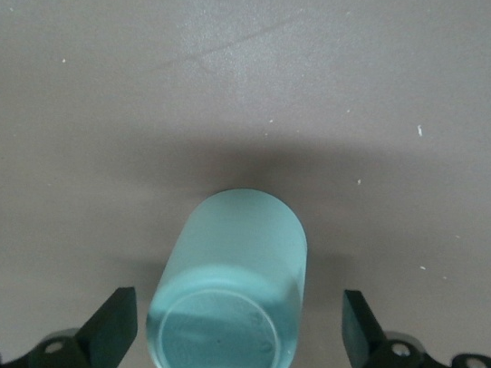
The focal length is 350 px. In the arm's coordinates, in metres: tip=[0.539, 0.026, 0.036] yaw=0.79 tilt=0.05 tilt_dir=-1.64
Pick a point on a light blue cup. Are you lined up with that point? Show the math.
Light blue cup: pixel (226, 307)
Where the gripper would land: (242, 298)
Error right in the image ≈ -0.001 m
Error up in the image ≈ 0.018 m (measured in the arm's xy plane; from this camera angle, the point appears below the landing spot)
Image right, in the arm's axes = (cos(yaw), sin(yaw)) = (cos(0.79), sin(0.79)) = (0.704, 0.710)
Image up, in the arm's axes = (-sin(yaw), cos(yaw)) = (-0.710, 0.704)
Move = error right · image right + error up · image up = -0.001 · (0.704, 0.710) + 0.018 · (-0.710, 0.704) = (-0.013, 0.012) m
Target = tip + move = (0.539, 0.026) + (-0.013, 0.012) = (0.526, 0.038) m
Distance to move = √((-0.013)² + 0.012²) = 0.018 m
Lined up (within 0.02 m)? 0.018 < 0.02, so yes
